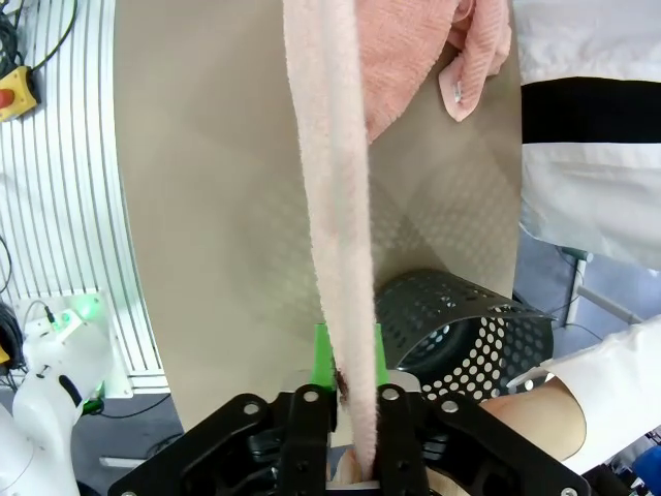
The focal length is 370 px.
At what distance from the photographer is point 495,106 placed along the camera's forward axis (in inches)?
19.62

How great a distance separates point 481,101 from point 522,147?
10.2cm

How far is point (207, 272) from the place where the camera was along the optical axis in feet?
1.638

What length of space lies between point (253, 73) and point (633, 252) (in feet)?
1.818

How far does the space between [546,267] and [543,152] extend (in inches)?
58.75

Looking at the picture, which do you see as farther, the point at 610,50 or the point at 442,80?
the point at 442,80

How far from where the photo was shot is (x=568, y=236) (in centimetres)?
49.4

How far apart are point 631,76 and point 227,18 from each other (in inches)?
20.00

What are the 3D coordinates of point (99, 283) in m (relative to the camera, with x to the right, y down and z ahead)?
(-0.439, 0.056, 0.605)

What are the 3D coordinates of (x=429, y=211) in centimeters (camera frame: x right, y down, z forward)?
(14.0, -6.2, 53.0)

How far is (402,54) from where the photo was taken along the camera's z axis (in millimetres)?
407

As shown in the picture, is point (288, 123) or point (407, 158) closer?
point (288, 123)

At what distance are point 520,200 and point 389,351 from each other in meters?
0.345

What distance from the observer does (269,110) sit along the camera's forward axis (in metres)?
0.452

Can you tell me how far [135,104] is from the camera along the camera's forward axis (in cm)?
41.7

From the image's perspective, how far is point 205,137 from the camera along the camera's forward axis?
1.469ft

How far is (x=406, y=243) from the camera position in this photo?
1.765ft

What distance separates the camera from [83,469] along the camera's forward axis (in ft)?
5.280

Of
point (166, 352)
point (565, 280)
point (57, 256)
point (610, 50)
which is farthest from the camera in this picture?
point (565, 280)

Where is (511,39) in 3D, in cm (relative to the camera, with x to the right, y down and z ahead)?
(28.0, -33.5, 46.8)

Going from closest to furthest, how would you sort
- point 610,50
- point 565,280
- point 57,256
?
point 610,50
point 57,256
point 565,280

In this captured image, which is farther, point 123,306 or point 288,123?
point 123,306

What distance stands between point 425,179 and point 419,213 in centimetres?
5.0
